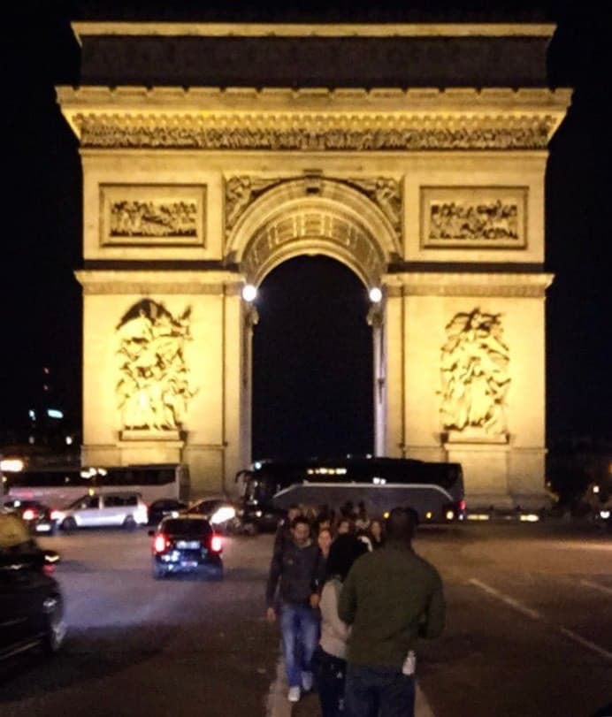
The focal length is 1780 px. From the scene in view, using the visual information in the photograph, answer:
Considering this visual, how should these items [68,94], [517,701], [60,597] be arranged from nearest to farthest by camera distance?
[517,701] < [60,597] < [68,94]

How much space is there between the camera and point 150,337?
53438 mm

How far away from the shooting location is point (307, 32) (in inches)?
2116

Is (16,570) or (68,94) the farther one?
(68,94)

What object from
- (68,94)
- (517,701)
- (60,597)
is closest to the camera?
(517,701)

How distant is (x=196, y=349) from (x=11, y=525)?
3470 centimetres

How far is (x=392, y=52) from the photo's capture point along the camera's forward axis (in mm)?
53562

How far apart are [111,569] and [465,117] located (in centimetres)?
2343

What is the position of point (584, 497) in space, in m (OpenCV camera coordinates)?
(10.90, 5.44, 69.69)

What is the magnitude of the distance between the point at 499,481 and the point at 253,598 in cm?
2691

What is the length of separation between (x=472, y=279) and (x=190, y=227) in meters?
8.65

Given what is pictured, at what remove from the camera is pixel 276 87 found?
5309cm

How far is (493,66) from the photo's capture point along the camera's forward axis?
5359cm

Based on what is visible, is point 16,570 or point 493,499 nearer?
point 16,570

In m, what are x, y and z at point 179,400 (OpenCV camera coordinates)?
(-3.80, 1.28, 53.59)

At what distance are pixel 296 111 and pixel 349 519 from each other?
37.2m

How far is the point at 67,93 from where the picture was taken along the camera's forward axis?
52.8m

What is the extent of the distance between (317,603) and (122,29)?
136ft

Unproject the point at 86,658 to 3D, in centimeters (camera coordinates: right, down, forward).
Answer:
(-229, 313, 1856)

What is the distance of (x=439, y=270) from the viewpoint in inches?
2106

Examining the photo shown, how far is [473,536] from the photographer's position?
4897cm

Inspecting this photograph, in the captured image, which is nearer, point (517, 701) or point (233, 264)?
point (517, 701)

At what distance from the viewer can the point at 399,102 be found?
174 feet
